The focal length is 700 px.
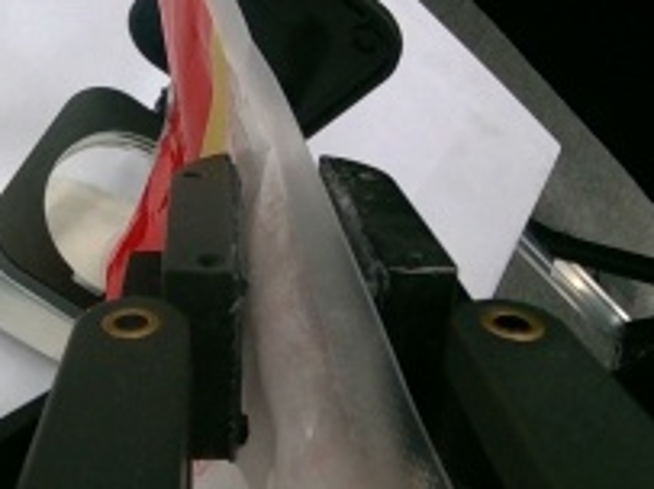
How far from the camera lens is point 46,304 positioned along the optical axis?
207 millimetres

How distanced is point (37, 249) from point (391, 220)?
138 millimetres

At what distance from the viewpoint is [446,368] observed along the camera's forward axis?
80mm

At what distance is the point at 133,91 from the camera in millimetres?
323

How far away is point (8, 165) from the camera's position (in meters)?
0.280

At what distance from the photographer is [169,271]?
81mm

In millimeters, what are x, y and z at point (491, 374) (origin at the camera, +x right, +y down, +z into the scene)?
(15, 12, 72)

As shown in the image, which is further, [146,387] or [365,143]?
[365,143]

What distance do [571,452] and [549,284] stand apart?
1423mm

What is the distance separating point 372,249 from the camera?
0.090 metres

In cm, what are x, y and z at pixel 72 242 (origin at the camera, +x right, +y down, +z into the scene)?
(-10.9, 0.0, 28.8)

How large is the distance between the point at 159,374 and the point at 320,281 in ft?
0.090

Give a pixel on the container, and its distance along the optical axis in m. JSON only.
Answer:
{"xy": [72, 220], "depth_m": 0.291}

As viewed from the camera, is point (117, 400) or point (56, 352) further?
point (56, 352)

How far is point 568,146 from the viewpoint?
4.973 ft

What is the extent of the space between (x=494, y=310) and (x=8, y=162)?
0.255 meters

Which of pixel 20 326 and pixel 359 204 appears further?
pixel 20 326

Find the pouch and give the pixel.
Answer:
(233, 123)

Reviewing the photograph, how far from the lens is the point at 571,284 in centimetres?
145.7
